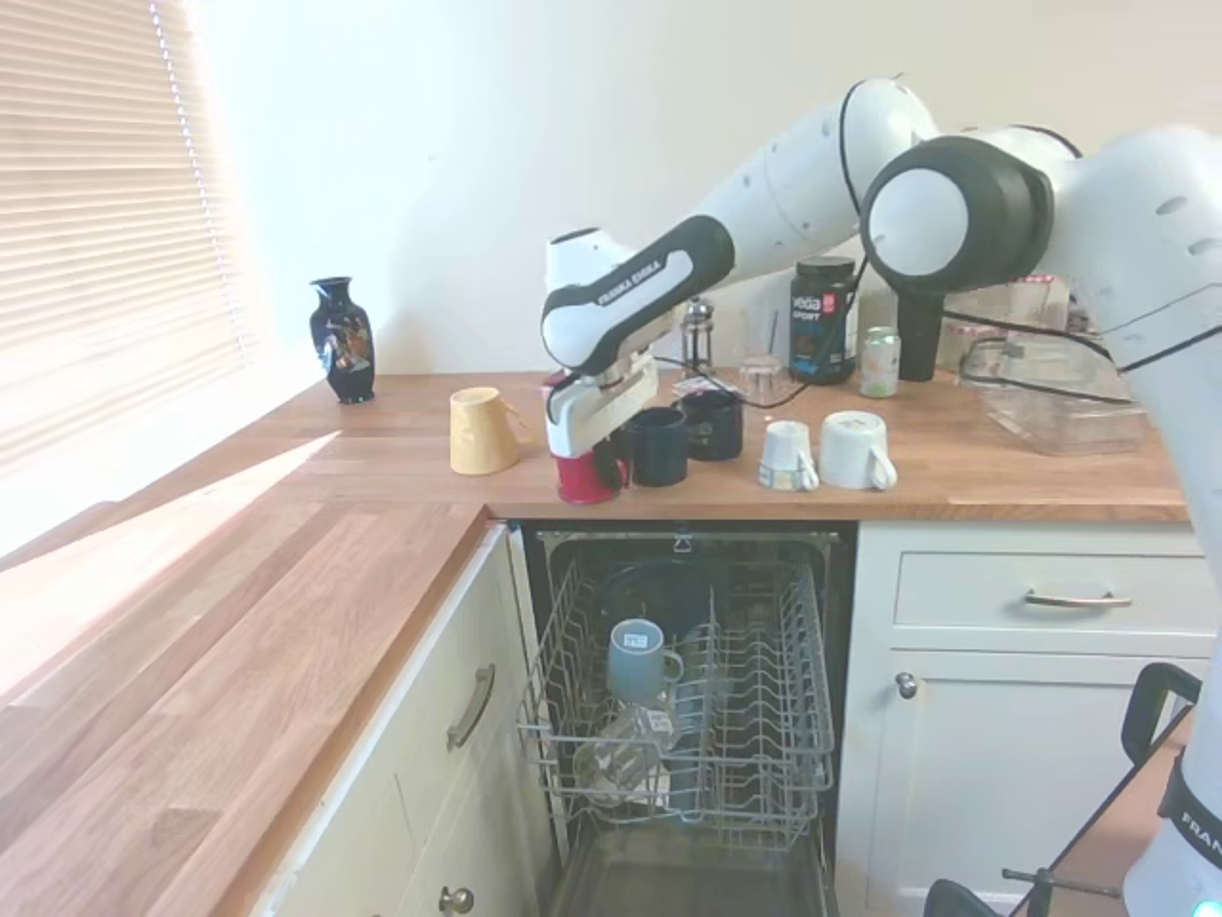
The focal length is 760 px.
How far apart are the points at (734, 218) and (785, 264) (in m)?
0.066
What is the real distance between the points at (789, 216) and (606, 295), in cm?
19.2
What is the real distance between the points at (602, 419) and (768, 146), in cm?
41.5
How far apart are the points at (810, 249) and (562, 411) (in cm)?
36.5
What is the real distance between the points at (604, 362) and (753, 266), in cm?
19.0
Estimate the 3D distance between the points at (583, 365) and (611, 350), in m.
0.039
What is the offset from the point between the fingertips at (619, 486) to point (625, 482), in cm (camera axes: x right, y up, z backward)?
0.8, 0.5, 0.6
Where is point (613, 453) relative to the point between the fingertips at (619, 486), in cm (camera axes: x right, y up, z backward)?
-0.8, 4.5, 4.1
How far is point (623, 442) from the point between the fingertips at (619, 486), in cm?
6.7
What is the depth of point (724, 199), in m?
0.667
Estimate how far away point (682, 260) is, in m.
0.686
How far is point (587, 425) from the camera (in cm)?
95.0
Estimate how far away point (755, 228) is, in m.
0.659
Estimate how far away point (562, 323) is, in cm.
78.7
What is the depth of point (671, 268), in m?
0.695
